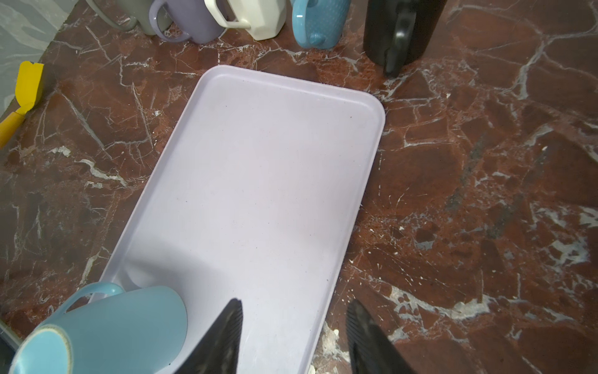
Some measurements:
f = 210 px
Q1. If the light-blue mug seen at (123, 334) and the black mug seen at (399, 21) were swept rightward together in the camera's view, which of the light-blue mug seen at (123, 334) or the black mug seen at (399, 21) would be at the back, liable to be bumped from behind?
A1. the light-blue mug

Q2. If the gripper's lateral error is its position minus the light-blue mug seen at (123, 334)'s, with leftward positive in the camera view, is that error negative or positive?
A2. negative

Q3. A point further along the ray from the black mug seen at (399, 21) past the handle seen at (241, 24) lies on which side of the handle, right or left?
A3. left

